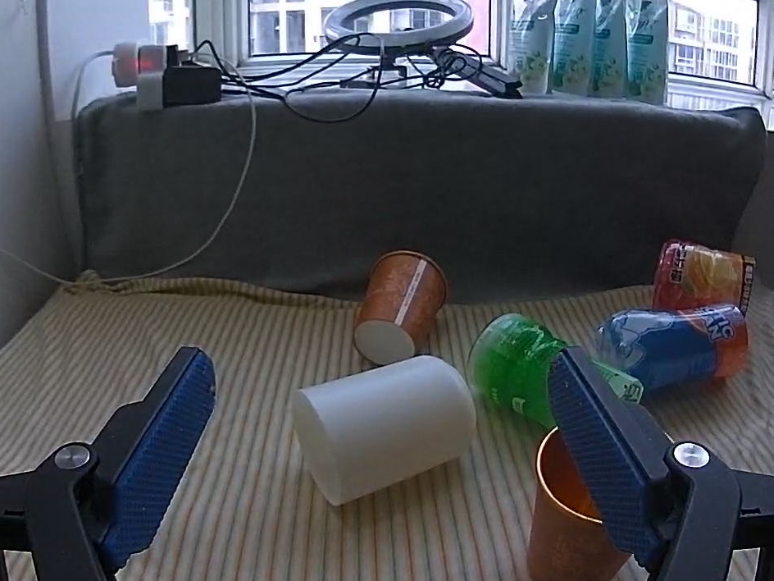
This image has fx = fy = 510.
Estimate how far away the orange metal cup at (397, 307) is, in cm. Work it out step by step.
Actual span ≈ 5.9 cm
Opposite edges: (366, 293), (432, 324)
Span in the image = sqrt((432 - 366)^2 + (324 - 293)^2) = 73 px
Depth = focal length * actual span / span in the image = 510 * 5.9 / 73 = 41.2 cm
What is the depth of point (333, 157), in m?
0.51
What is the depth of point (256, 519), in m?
0.25
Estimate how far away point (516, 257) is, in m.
0.54
